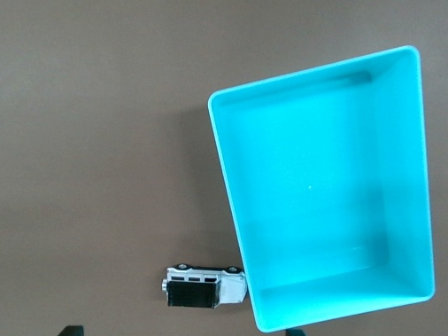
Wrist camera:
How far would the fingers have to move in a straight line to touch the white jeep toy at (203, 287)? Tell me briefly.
Around 0.354 m to the white jeep toy at (203, 287).
